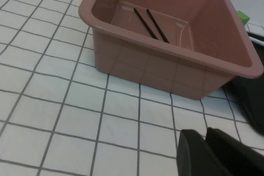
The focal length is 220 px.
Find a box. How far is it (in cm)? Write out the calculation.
Pixel: (153, 66)
Edges: (94, 49), (255, 49)
Span in pixels = 255 - 94 = 161 px
Real span ≈ 20.6 cm
Depth = focal length * real span / span in pixels = 220 * 20.6 / 161 = 28.1 cm
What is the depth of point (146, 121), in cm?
27.8
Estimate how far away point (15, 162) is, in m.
0.204
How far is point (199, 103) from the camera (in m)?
0.326
